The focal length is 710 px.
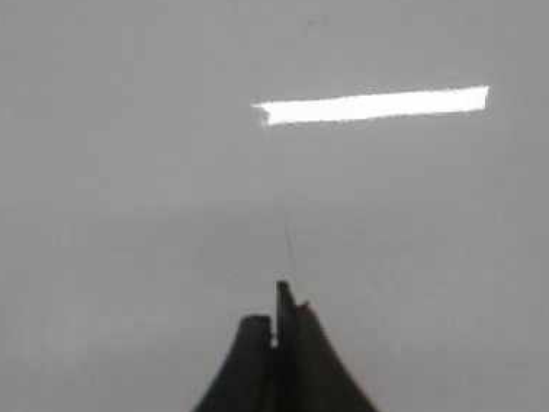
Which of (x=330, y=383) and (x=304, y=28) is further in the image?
(x=304, y=28)

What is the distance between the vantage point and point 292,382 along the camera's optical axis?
9.1 centimetres

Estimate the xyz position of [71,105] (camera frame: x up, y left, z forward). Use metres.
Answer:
(0.046, 0.091, 0.320)

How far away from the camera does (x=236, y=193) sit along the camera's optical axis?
1.021 ft

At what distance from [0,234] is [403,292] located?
179mm

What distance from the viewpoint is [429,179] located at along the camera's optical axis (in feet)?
0.998

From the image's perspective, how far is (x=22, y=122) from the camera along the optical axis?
32.3 centimetres

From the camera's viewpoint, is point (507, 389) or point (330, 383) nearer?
point (330, 383)

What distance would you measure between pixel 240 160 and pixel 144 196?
0.149 feet

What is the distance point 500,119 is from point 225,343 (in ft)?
0.494

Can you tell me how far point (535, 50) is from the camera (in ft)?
0.999

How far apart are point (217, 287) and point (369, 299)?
6.5cm

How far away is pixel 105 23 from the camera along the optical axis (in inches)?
12.61

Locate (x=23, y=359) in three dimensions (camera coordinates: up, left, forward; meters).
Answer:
(-0.067, 0.110, 0.319)

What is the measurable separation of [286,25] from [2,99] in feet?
0.438

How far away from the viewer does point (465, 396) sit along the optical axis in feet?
0.979

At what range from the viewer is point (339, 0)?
12.29 inches

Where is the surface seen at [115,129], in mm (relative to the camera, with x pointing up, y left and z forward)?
(34, 71, 318)

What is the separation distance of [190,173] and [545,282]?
0.155 meters

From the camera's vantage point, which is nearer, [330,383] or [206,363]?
[330,383]

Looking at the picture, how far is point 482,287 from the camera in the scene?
0.299m
